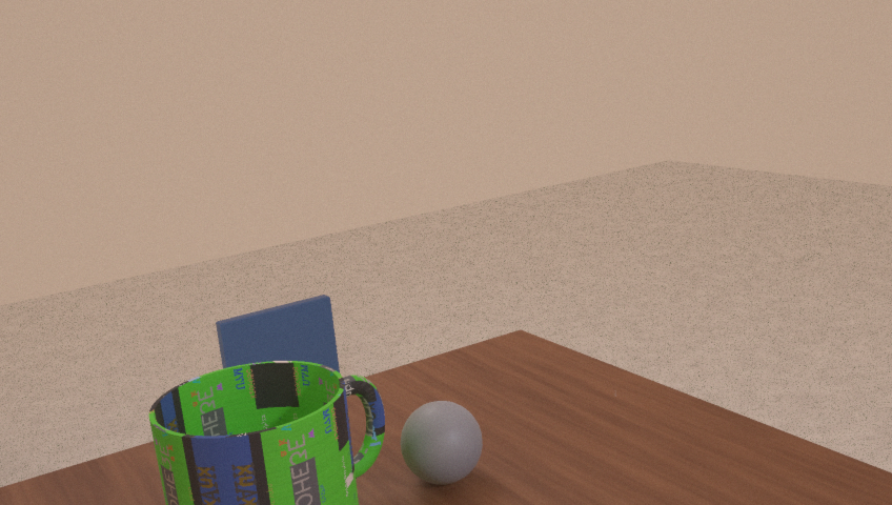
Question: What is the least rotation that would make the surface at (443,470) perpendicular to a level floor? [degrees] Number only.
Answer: 18

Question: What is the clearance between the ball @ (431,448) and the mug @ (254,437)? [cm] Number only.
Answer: 0.9

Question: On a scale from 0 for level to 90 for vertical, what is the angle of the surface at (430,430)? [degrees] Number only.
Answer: 49

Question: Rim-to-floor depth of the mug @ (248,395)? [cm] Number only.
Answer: 7.1

